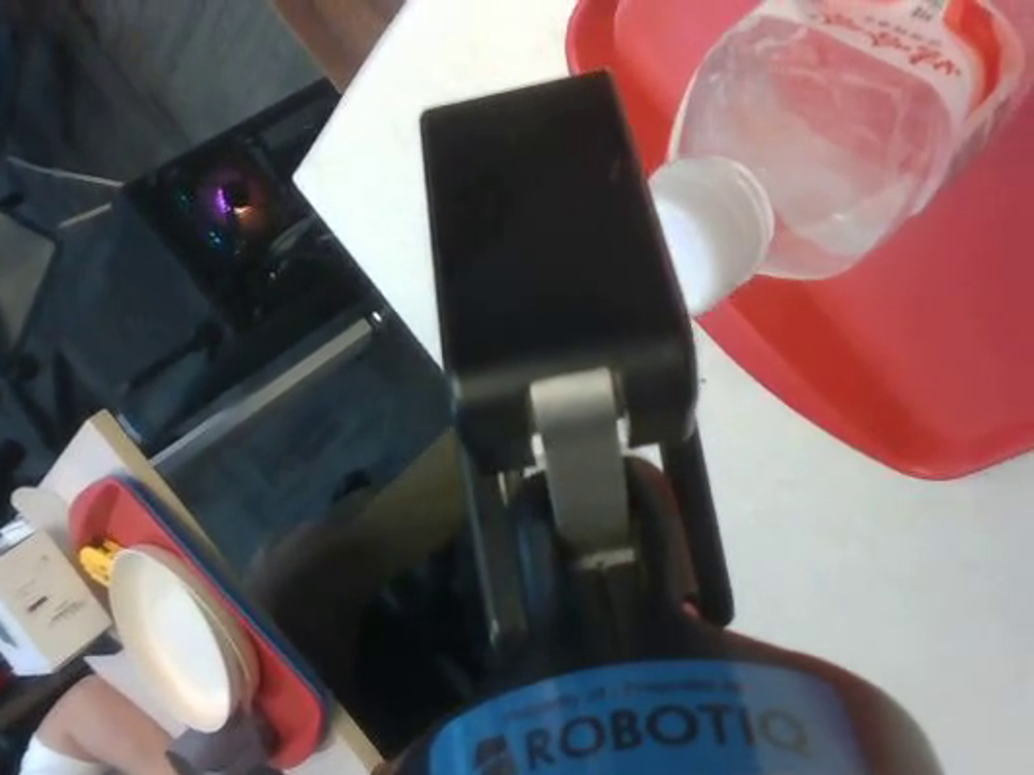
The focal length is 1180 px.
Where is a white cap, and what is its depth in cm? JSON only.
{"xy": [711, 203], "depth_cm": 26.5}
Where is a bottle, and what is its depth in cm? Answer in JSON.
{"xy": [832, 111], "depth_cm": 28.8}
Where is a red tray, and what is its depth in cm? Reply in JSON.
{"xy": [906, 355], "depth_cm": 50.6}
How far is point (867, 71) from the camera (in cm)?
28.8
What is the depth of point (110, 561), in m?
1.353
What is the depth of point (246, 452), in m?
2.578
